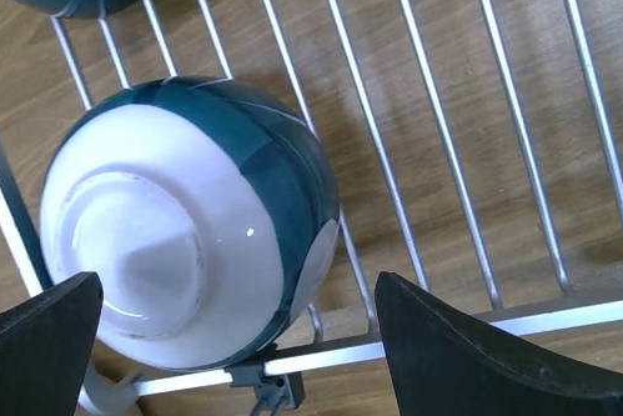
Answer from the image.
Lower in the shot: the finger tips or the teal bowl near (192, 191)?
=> In the shot, the finger tips appear lower than the teal bowl near (192, 191).
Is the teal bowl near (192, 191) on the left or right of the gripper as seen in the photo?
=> Relative to the end effector, the teal bowl near (192, 191) falls on the left.
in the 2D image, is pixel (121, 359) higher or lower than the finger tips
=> Pixel (121, 359) is lower in the 2D image.
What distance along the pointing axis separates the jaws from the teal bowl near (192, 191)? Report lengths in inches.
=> The teal bowl near (192, 191) lies ahead of the gripper tips, along the gripper axis, by 0.7in.
